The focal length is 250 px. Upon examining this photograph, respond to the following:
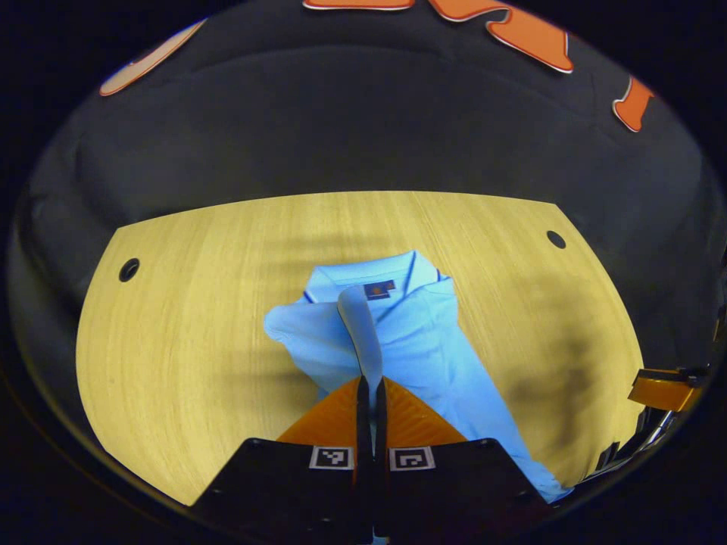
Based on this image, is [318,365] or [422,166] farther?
[422,166]

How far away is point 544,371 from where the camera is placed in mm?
230

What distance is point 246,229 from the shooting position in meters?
0.357

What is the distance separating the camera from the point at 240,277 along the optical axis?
0.995 feet

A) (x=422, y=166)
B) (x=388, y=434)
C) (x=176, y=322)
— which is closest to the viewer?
(x=388, y=434)

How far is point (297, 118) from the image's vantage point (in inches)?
10.90

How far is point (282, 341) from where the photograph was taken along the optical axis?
24.0 cm

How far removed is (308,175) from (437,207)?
0.770 feet

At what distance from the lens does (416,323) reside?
263 mm

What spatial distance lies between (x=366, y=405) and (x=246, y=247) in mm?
313

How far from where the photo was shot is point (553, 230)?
40.0 cm

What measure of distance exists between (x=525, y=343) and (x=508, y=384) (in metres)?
0.071

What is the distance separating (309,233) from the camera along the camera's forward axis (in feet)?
1.165

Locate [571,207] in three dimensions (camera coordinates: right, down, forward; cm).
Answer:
(57.1, -21.2, 46.1)

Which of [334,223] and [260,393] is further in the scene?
[334,223]

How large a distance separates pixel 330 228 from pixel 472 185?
0.303m

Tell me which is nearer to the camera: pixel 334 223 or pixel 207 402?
pixel 207 402

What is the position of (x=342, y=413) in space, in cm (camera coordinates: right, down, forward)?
(-1.1, 7.7, 9.8)

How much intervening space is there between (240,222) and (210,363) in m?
0.259

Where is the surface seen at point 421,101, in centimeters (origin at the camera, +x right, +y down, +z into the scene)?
(8.2, -28.8, 26.6)

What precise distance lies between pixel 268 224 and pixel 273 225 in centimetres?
1.0

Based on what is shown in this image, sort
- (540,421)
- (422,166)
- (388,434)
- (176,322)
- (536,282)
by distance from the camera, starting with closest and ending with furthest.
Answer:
(388,434) < (540,421) < (176,322) < (536,282) < (422,166)

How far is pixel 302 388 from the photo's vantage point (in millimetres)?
225
